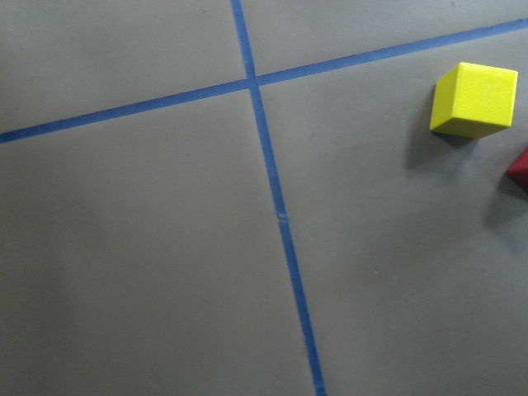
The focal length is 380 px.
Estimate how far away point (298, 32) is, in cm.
37.3
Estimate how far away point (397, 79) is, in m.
0.369
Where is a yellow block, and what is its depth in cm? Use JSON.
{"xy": [474, 99], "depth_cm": 31.9}
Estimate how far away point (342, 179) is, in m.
0.369
